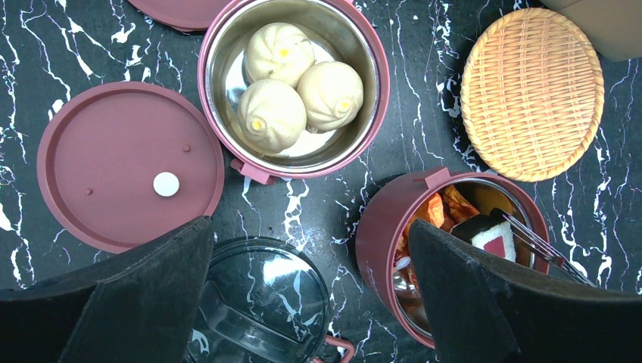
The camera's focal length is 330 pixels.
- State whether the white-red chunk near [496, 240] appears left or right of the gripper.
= right
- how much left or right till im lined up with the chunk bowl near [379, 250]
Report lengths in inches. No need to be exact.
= right by 2
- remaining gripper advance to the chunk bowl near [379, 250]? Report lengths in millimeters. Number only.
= 41
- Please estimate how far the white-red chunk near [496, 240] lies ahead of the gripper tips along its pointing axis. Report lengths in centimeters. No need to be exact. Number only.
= 5
